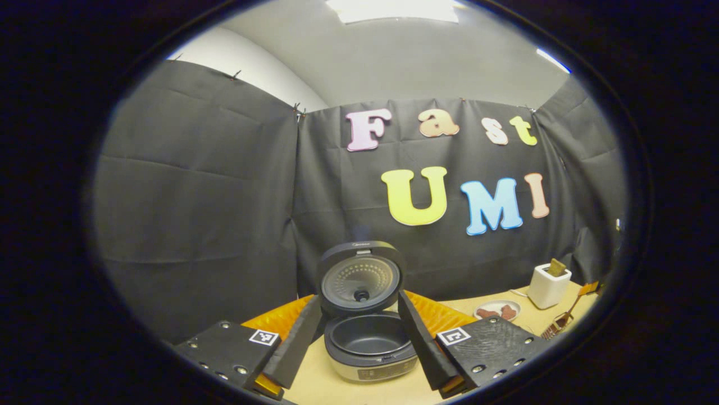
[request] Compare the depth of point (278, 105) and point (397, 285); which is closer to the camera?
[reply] point (397, 285)
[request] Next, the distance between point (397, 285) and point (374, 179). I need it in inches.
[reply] roughly 26.4 inches
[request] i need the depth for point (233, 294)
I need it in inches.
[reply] roughly 21.3 inches
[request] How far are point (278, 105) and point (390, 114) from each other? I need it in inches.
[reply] roughly 31.6 inches
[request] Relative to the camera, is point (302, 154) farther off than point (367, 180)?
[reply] yes
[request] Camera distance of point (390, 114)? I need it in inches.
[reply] roughly 41.8 inches
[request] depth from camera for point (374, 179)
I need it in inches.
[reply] roughly 38.0 inches
